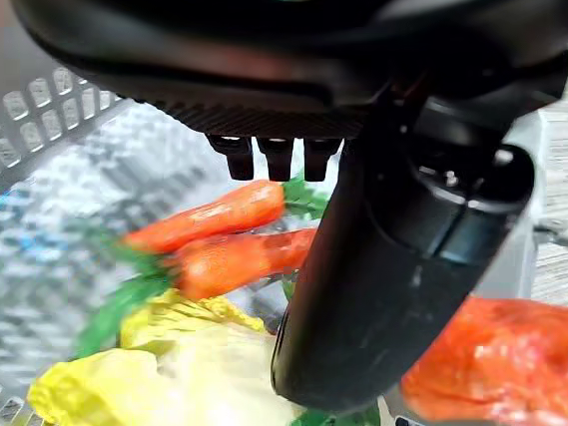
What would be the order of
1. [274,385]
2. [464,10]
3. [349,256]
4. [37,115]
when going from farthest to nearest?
[37,115]
[274,385]
[349,256]
[464,10]

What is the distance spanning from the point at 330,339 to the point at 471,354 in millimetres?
53

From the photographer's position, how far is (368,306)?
6.2cm

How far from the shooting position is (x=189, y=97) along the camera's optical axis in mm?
58

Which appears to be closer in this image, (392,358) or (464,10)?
(464,10)

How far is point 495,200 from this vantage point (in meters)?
0.045

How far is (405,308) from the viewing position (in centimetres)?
5.9

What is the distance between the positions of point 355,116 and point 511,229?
3.4cm

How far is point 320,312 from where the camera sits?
0.073 metres

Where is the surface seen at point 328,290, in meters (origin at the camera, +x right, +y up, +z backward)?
(0.010, -0.018, -0.068)

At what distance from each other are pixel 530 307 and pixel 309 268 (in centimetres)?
8.5

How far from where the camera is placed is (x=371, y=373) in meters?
0.077

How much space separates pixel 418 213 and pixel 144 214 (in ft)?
0.781

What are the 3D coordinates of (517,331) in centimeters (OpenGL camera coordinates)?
(7.5, -3.8, -9.3)

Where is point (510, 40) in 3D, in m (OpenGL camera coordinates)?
(0.032, 0.024, -0.040)

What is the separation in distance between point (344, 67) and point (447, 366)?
10.1 centimetres

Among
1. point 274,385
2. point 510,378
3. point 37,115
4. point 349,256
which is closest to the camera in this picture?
point 349,256

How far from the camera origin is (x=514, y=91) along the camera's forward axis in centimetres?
4.5

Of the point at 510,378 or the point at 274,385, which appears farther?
the point at 274,385

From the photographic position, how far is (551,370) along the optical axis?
0.279ft

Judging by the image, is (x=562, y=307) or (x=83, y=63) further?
(x=562, y=307)

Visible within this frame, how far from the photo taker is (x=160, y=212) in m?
0.252

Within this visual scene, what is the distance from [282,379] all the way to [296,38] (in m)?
0.100
